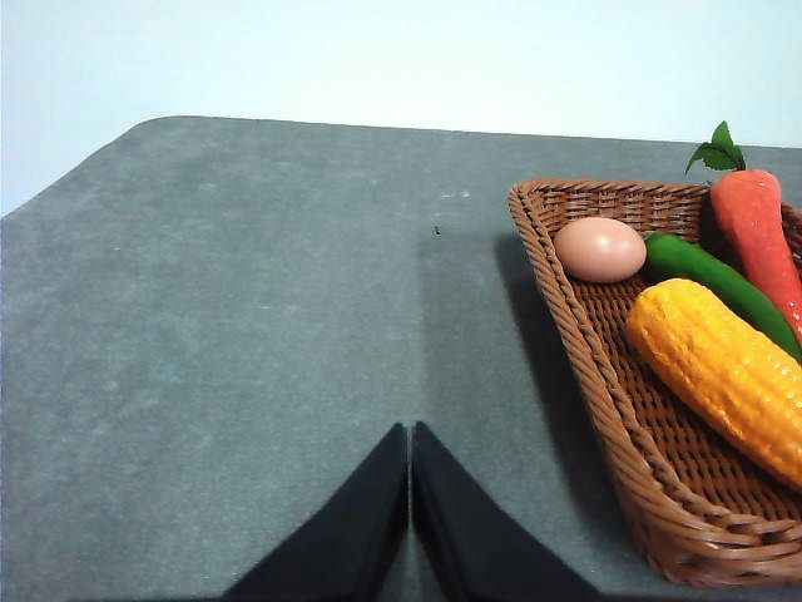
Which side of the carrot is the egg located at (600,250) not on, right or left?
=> right
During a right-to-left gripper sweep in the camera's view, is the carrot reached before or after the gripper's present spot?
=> before
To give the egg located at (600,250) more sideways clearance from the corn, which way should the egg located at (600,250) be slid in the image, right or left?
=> left
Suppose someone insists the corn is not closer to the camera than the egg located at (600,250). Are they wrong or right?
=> wrong
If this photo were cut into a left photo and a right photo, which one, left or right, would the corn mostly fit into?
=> right
